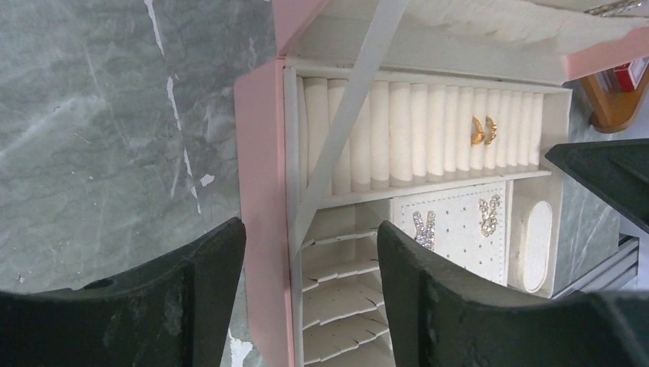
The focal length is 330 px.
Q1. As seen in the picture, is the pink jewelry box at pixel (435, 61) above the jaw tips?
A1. Yes.

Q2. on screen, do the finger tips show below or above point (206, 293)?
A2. In the camera image, the finger tips are above point (206, 293).

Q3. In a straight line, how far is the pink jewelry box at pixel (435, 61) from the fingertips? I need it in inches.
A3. 5 in, roughly.

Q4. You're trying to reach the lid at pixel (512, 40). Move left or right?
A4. Right, no doubt.

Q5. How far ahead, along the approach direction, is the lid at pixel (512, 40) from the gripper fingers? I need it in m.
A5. Approximately 0.11 m.

